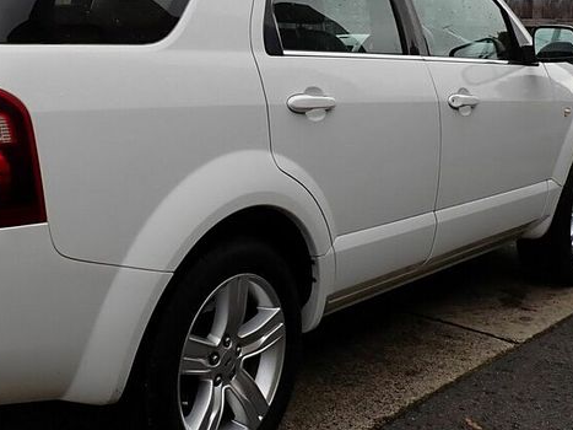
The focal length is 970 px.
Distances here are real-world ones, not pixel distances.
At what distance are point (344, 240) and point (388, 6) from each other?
967mm

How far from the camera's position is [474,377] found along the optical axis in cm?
411

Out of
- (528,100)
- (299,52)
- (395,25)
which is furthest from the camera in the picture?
(528,100)

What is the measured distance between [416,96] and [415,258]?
2.05 ft

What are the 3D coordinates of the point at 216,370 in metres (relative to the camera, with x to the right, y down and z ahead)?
(-0.21, 0.45, 2.92)

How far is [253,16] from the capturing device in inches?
116

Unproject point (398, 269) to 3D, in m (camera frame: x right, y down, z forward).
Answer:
(0.40, 0.20, 3.80)

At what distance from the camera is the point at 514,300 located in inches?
205

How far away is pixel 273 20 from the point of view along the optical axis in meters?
3.05

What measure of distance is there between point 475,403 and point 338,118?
4.14 feet

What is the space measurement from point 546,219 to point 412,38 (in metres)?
1.57

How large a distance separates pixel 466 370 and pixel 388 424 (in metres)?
0.69

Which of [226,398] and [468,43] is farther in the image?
[468,43]

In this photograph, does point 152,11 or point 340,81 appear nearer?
point 152,11

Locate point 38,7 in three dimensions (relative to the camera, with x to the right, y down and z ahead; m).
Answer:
(-0.62, -0.52, 2.36)

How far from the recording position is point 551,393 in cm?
403

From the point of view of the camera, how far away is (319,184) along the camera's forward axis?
3.21m

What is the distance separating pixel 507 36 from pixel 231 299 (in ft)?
7.48

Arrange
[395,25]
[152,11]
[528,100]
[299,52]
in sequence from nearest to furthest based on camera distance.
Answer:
[152,11] → [299,52] → [395,25] → [528,100]

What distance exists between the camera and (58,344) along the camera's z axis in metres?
2.43

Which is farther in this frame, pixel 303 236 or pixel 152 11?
pixel 303 236

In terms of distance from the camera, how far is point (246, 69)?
289 cm

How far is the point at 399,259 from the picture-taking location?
12.4 feet
